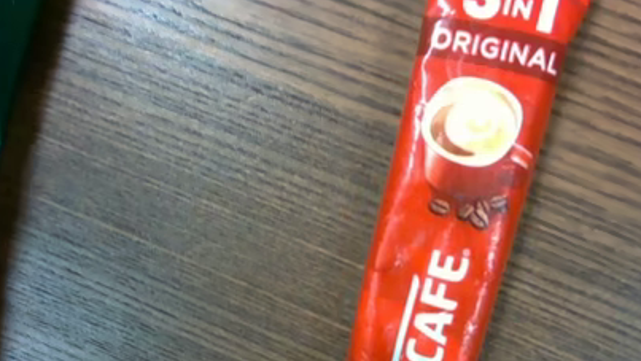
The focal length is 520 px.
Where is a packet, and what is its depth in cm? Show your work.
Location: (506, 10)
Endpoints: (378, 228), (502, 266)
Span in pixels = √((502 - 378)² + (266 - 228)²) = 130 px
Actual span ≈ 2.5 cm
Distance = focal length × actual span / span in pixels = 520 × 2.5 / 130 = 10.0 cm
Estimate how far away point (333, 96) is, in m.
0.114
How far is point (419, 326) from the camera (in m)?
0.103
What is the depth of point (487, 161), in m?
0.097
